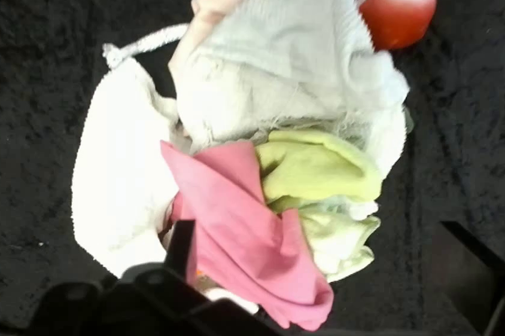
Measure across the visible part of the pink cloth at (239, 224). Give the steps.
Actual span: about 15.8 cm
Endpoints: (201, 152), (290, 322)
Span in the image = sqrt((290 - 201)^2 + (322 - 152)^2) = 192 px
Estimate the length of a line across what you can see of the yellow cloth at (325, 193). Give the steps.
Actual span: about 7.4 cm
Endpoints: (299, 214), (370, 158)
Span in the image = sqrt((370 - 299)^2 + (214 - 158)^2) = 90 px
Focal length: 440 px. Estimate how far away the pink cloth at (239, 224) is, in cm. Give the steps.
Depth = focal length * actual span / span in the image = 440 * 15.8 / 192 = 36.2 cm
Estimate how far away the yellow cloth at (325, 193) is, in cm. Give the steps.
Depth = focal length * actual span / span in the image = 440 * 7.4 / 90 = 36.2 cm
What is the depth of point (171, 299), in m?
0.107
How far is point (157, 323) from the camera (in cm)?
10.5
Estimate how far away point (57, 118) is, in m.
0.468
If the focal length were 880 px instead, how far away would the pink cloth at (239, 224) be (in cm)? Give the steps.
Depth = focal length * actual span / span in the image = 880 * 15.8 / 192 = 72.4 cm
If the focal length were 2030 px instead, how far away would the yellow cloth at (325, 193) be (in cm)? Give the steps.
Depth = focal length * actual span / span in the image = 2030 * 7.4 / 90 = 166.9 cm
